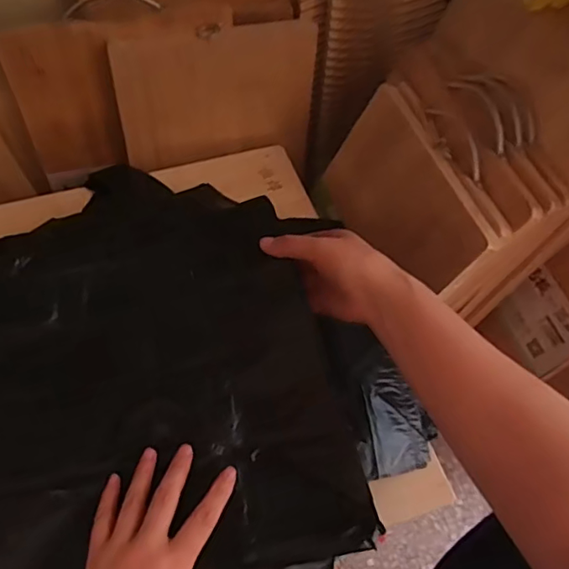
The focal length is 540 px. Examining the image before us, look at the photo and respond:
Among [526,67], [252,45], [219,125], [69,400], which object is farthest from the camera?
[219,125]

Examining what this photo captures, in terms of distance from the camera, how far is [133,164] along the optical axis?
74.4 cm

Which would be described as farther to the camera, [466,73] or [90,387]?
[466,73]

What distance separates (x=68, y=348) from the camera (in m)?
0.491

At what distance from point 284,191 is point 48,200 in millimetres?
304

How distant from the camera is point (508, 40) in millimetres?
625

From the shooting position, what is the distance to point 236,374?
483 millimetres

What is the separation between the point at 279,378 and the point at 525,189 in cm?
30.2

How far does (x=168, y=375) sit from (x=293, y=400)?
11.5 centimetres

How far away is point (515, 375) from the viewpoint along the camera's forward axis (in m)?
0.371

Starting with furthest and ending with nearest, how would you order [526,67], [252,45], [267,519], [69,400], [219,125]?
1. [219,125]
2. [252,45]
3. [526,67]
4. [69,400]
5. [267,519]

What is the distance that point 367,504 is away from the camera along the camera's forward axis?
0.432 metres

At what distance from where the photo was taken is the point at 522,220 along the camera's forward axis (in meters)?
0.556

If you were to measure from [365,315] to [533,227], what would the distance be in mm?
221

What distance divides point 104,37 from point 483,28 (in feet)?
1.381

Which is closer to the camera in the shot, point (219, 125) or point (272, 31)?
point (272, 31)

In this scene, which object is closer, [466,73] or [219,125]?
[466,73]

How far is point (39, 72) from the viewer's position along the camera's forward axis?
2.124 feet

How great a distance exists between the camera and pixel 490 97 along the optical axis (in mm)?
609

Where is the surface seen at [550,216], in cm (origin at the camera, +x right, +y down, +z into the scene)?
(24.8, -6.0, 55.4)

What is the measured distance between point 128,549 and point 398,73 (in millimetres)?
593

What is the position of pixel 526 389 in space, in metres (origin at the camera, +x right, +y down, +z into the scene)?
(0.154, 0.071, 0.363)

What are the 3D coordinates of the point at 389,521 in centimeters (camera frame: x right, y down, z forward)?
(16.5, 38.3, 85.4)
